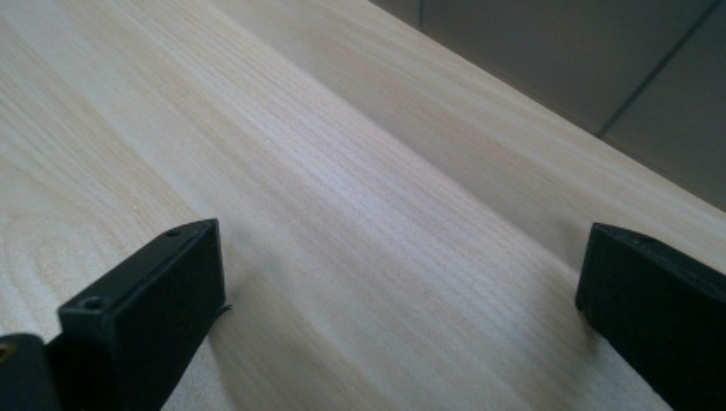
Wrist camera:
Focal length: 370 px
Operator: Who's closer to the camera, the surface at (382, 88) or the surface at (267, 244)?
Robot: the surface at (267, 244)
Operator: depth of the surface at (454, 65)
[meters]
Robot: 0.135 m
Operator: Camera distance of the surface at (699, 120) in meters?
Robot: 0.095 m
Operator: The surface at (636, 69) nearer to the lens than the surface at (625, 358)? Yes or no?
Robot: no
Operator: Distance of the surface at (382, 88) relative to the surface at (625, 358) in meters?
Robot: 0.103 m
Operator: What is the distance between the camera and the surface at (315, 161) in meters?
Robot: 0.118 m
